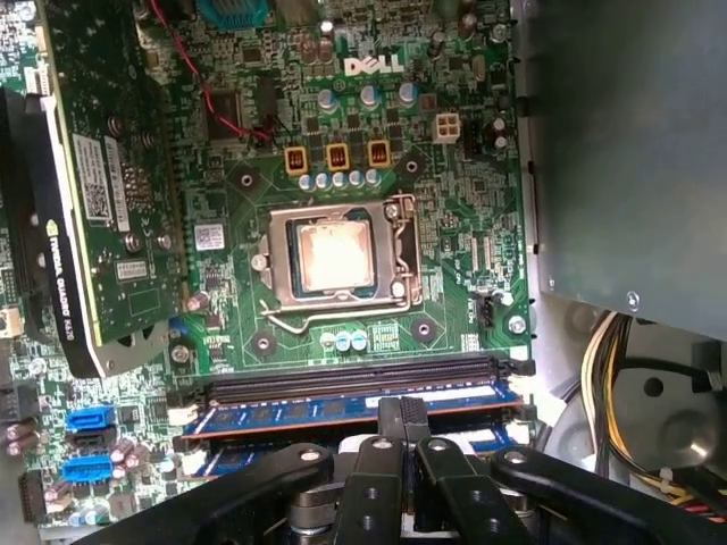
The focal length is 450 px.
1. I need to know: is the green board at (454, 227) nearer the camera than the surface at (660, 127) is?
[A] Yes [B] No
B
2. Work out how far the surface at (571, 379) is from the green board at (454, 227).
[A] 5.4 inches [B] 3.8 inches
B
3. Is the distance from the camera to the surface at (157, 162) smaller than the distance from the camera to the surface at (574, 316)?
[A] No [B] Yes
B
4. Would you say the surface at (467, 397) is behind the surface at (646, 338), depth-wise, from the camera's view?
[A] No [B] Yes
A
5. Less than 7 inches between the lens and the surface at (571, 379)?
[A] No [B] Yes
A
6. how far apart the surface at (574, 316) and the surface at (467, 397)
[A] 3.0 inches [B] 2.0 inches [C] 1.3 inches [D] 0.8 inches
A
